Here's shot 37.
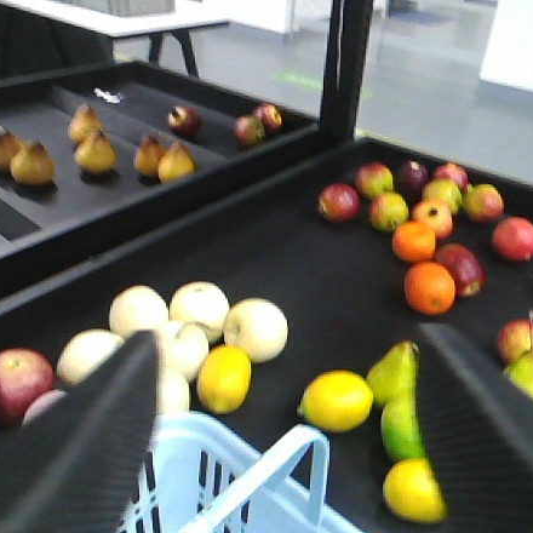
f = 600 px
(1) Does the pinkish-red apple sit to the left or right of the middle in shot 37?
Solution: Left.
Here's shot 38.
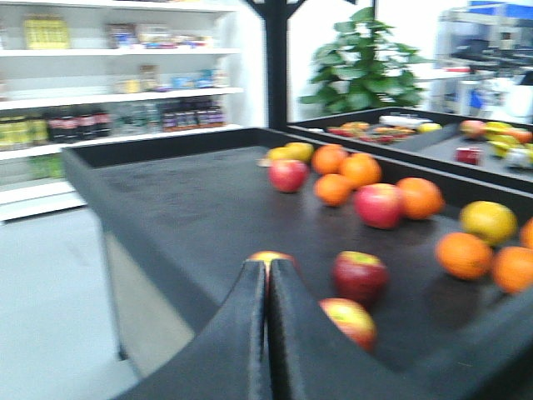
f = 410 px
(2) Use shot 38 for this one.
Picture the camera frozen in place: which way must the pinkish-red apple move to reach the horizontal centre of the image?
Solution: Left.
